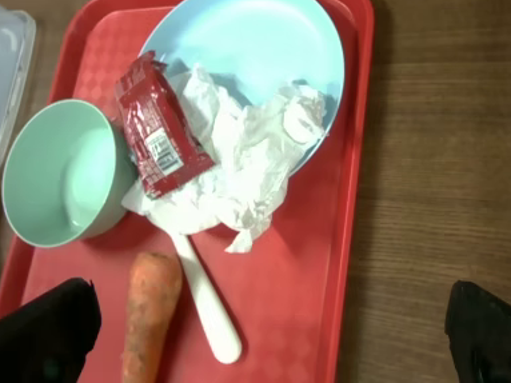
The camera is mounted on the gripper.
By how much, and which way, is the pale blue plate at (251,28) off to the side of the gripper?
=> 0.7in to the left
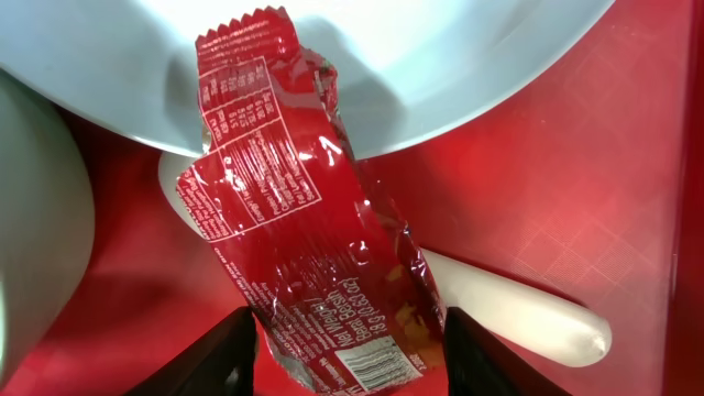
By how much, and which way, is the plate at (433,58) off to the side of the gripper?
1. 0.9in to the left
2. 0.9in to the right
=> 2. 0.9in to the right
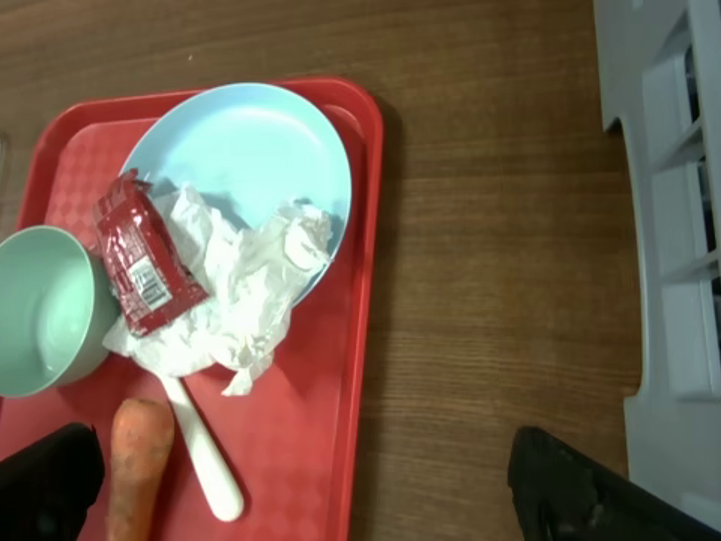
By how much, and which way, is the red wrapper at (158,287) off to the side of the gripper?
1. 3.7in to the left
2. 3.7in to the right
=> 1. 3.7in to the left
